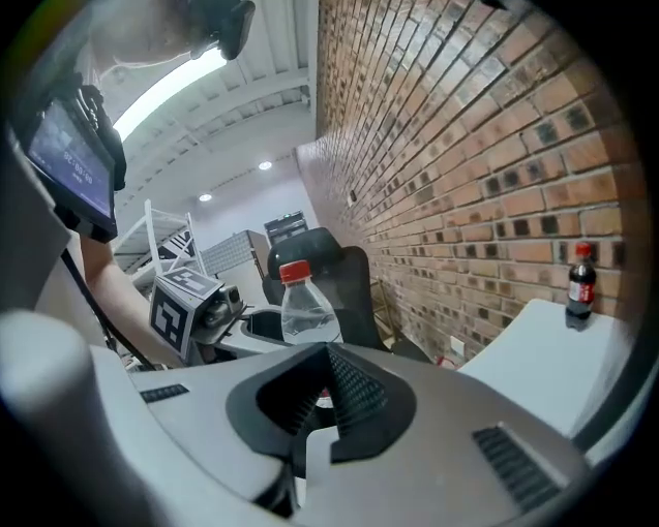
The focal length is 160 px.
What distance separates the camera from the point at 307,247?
0.652m

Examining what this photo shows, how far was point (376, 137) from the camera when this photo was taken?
64.6cm

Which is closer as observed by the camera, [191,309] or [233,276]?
[191,309]

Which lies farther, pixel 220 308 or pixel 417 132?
pixel 417 132

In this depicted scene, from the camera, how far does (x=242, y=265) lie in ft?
8.239

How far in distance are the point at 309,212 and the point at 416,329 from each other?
4.517 m

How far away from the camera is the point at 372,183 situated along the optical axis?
0.897m

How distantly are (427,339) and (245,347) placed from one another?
43.28 inches

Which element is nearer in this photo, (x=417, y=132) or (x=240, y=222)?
(x=417, y=132)

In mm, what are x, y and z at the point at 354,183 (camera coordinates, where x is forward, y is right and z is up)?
(1177, 202, 651)

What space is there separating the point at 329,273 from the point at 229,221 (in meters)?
4.923

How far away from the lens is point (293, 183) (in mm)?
4596

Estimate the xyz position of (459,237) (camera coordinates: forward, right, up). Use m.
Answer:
(0.443, 0.447, 0.090)

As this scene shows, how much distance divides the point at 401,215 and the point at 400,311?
798mm

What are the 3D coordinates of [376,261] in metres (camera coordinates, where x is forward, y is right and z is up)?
(1.378, 0.420, 0.014)

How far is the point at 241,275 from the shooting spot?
2.525 meters

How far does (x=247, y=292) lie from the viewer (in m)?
2.546

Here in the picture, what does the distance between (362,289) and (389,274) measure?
0.630m

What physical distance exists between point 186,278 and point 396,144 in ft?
2.637

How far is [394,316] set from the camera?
133.8 cm

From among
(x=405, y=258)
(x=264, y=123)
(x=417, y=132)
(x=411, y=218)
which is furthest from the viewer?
(x=264, y=123)

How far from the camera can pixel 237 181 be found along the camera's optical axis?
4175 mm

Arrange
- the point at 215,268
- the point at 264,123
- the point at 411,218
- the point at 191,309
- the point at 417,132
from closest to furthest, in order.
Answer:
the point at 191,309, the point at 417,132, the point at 411,218, the point at 264,123, the point at 215,268
